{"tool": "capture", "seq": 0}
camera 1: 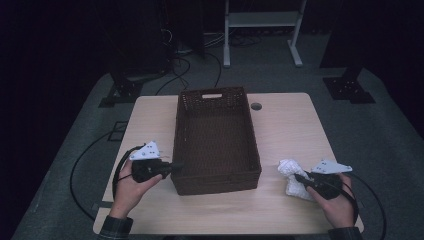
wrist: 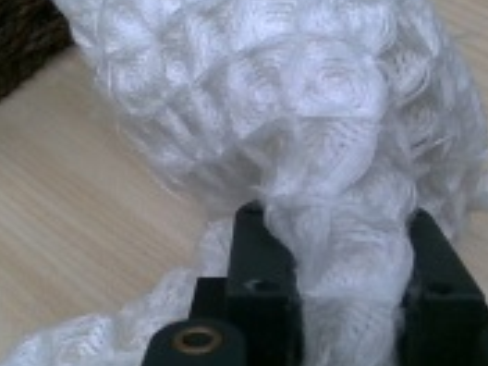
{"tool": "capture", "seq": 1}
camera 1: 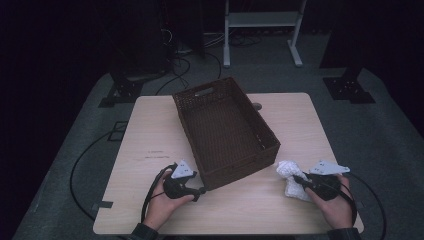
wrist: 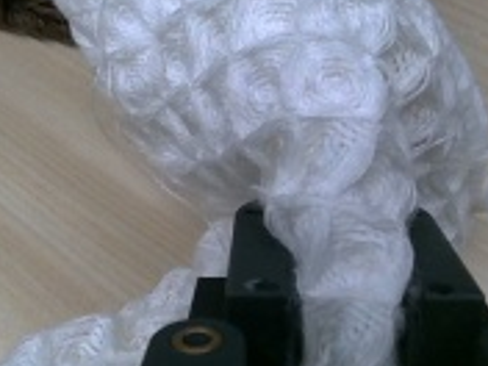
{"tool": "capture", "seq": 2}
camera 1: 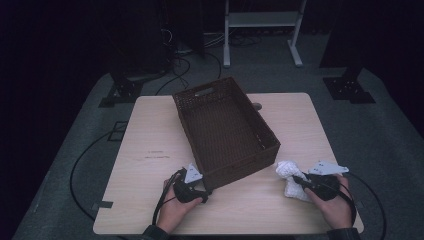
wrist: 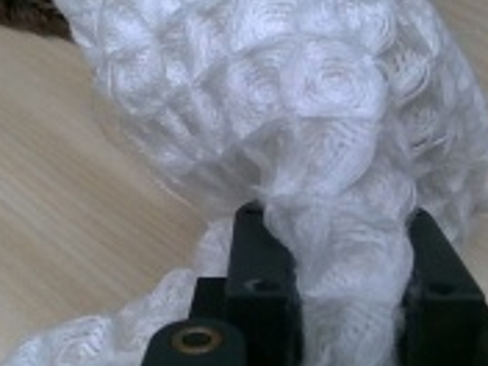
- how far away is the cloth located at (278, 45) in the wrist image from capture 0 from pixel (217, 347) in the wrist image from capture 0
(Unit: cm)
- They're about 4.5cm apart.
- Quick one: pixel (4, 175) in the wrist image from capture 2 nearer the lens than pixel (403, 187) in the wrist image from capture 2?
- No.
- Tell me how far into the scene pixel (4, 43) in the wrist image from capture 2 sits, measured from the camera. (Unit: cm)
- About 20.5cm from the camera.
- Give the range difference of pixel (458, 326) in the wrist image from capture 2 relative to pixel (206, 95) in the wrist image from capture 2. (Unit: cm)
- That's about -2.1cm.
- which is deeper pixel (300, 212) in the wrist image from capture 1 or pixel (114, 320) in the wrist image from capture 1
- My answer is pixel (114, 320) in the wrist image from capture 1.
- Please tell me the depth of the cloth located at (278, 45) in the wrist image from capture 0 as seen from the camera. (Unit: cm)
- Approximately 8.9cm.
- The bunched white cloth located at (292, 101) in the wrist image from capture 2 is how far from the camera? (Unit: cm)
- About 8.6cm.
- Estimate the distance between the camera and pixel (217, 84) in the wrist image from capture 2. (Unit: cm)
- Maybe 9.2cm.
